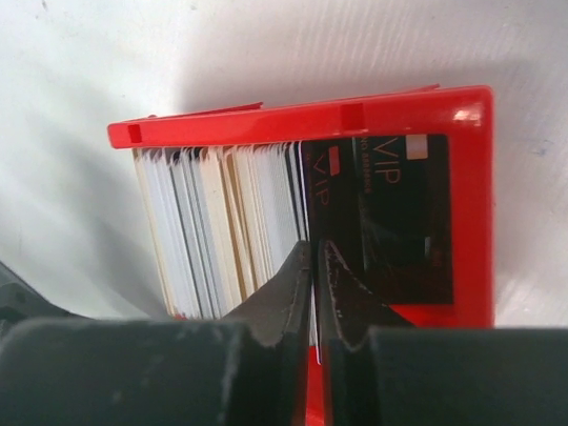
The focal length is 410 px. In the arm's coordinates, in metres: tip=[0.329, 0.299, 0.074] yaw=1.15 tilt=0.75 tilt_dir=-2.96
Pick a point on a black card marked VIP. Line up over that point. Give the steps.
Black card marked VIP: at (391, 216)
Spot straight below the gripper: (343, 228)
Offset right in the picture ≈ 0.015 m
Offset up in the picture ≈ 0.002 m
Picture right, in the arm's axes = (cos(yaw), sin(yaw)) = (cos(1.15), sin(1.15)) = (0.408, 0.913)
Picture up, in the arm's axes = (-sin(yaw), cos(yaw)) = (-0.913, 0.408)
Move = offset right × picture right + offset up × picture up = 0.015 × (0.408, 0.913) + 0.002 × (-0.913, 0.408) = (0.004, 0.015) m
Goal = tip + move = (0.329, 0.299) + (0.004, 0.015) = (0.333, 0.314) m
Distance to move = √(0.004² + 0.015²) = 0.016 m
Lined up already (within 0.02 m)? 0.016 < 0.02, so yes
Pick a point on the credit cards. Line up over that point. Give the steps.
Credit cards: at (218, 226)
Spot straight below the gripper: (343, 228)
Offset right in the picture ≈ -0.052 m
Offset up in the picture ≈ -0.003 m
Picture right, in the arm's axes = (cos(yaw), sin(yaw)) = (cos(1.15), sin(1.15)) = (0.408, 0.913)
Picture up, in the arm's axes = (-sin(yaw), cos(yaw)) = (-0.913, 0.408)
Move = offset right × picture right + offset up × picture up = -0.052 × (0.408, 0.913) + (-0.003) × (-0.913, 0.408) = (-0.018, -0.049) m
Goal = tip + move = (0.329, 0.299) + (-0.018, -0.049) = (0.311, 0.250) m
Distance to move = √((-0.018)² + (-0.049)²) = 0.052 m
Lined up already (within 0.02 m)? 0.052 ≥ 0.02, so no
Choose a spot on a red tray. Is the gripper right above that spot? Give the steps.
Red tray: at (470, 205)
Spot straight below the gripper: (343, 228)
Offset right in the picture ≈ 0.053 m
Offset up in the picture ≈ 0.026 m
Picture right, in the arm's axes = (cos(yaw), sin(yaw)) = (cos(1.15), sin(1.15)) = (0.408, 0.913)
Picture up, in the arm's axes = (-sin(yaw), cos(yaw)) = (-0.913, 0.408)
Move = offset right × picture right + offset up × picture up = 0.053 × (0.408, 0.913) + 0.026 × (-0.913, 0.408) = (-0.002, 0.059) m
Goal = tip + move = (0.329, 0.299) + (-0.002, 0.059) = (0.327, 0.358) m
Distance to move = √((-0.002)² + 0.059²) = 0.059 m
Lined up (within 0.02 m)? 0.059 ≥ 0.02, so no
